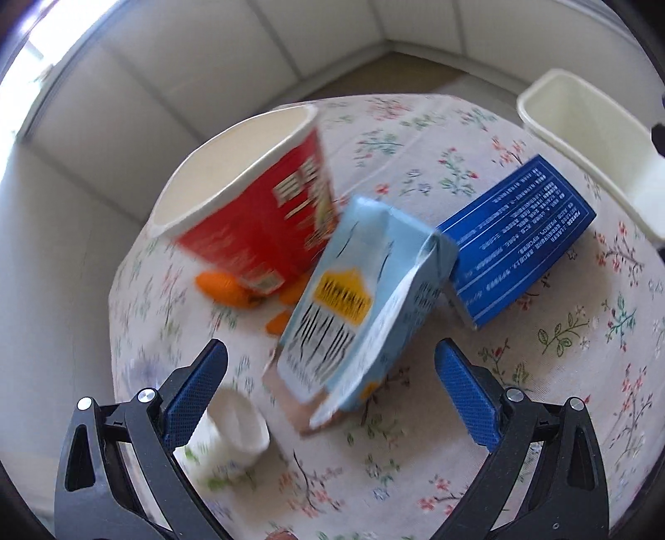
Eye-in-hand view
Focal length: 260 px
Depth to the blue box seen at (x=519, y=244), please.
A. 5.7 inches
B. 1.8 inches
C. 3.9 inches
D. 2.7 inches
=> C.
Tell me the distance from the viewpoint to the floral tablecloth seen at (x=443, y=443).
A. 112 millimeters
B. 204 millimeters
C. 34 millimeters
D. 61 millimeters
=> A.
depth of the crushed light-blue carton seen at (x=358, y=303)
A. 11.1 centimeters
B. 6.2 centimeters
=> A.
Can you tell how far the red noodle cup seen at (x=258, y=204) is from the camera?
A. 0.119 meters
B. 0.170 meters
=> A.
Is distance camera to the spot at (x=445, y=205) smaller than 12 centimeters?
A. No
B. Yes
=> A.
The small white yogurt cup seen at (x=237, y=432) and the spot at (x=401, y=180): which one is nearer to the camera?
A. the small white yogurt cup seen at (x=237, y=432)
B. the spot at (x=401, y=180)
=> A.
